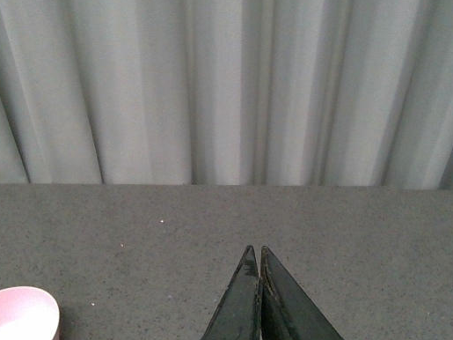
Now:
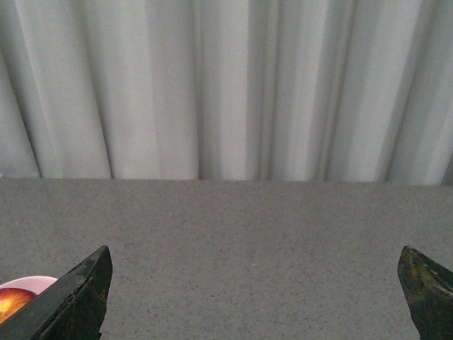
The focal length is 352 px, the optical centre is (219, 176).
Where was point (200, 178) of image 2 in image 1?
[193, 183]
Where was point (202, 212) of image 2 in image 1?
[195, 219]
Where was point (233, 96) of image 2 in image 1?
[226, 99]
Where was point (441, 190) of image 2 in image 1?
[438, 194]
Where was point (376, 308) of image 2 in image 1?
[375, 320]
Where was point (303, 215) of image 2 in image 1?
[298, 221]
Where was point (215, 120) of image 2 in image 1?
[208, 123]
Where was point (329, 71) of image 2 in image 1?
[325, 74]
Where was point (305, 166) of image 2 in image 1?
[301, 170]
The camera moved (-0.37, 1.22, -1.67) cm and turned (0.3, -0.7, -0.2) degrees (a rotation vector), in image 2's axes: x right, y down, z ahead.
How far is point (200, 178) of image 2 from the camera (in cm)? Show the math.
Same point in image 1: (193, 183)
Lens distortion: small
Without the rotation = (193, 183) rotated by (-0.3, 0.7, 0.2) degrees = (197, 185)
Parallax in y = 185 - 178 = 7 px, too small to triangulate
Estimated depth ≈ 72.9 cm
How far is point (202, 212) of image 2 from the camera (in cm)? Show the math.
Same point in image 1: (195, 219)
Lens distortion: small
Without the rotation = (195, 219) rotated by (-0.3, 0.7, 0.2) degrees = (199, 221)
Parallax in y = 221 - 212 = 9 px, too small to triangulate
Estimated depth ≈ 60.3 cm
